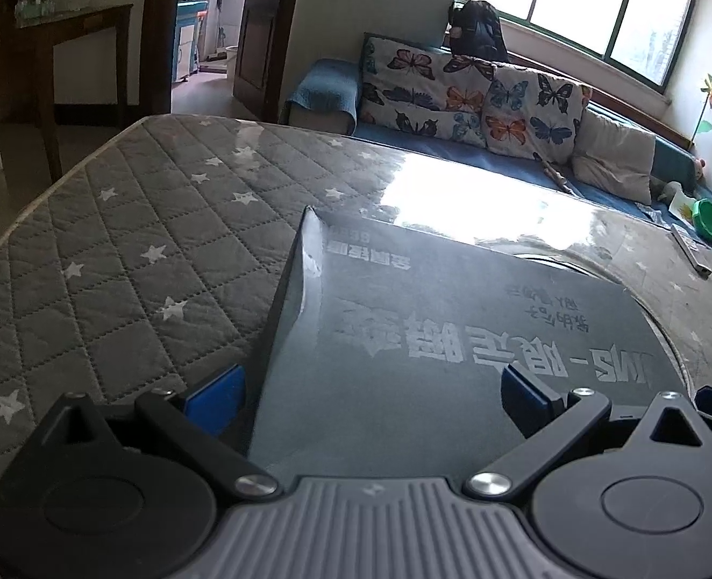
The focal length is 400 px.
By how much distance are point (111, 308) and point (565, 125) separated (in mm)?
2074

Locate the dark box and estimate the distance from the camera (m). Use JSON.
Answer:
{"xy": [450, 344], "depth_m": 0.186}

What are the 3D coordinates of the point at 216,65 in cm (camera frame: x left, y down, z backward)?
(136.7, -212.6, -327.0)

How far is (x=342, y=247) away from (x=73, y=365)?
0.652ft

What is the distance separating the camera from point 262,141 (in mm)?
519

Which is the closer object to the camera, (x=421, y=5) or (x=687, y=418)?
(x=687, y=418)

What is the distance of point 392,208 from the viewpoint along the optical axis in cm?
44.5

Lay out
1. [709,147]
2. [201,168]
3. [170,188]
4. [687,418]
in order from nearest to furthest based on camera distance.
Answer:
[687,418] → [170,188] → [201,168] → [709,147]

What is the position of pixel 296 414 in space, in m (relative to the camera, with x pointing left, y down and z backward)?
(0.022, 0.046, -0.143)

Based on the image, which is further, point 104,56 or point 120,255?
point 104,56

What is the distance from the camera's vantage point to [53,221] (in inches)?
12.44

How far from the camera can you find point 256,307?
294mm

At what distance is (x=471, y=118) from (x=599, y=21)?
5.811ft

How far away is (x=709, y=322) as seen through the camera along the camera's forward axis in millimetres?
414

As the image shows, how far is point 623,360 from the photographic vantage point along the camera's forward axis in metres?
0.200

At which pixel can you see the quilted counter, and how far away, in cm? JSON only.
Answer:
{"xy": [112, 258], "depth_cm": 29.8}

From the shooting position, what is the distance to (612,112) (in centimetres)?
191.8

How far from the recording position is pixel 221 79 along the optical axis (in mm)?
2995

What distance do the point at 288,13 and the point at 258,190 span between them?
70.45 inches
